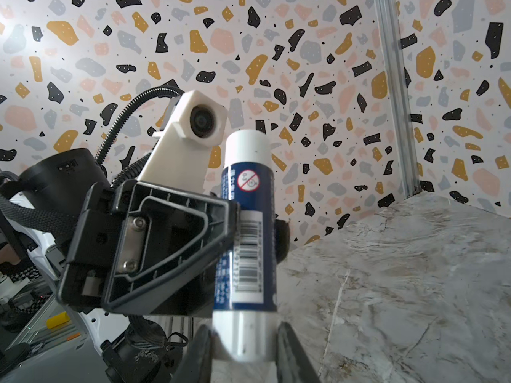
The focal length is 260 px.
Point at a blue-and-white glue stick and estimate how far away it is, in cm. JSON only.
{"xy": [244, 314], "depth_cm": 8.8}
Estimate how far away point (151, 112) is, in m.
0.642
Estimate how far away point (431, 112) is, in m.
0.659
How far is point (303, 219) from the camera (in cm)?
77.4
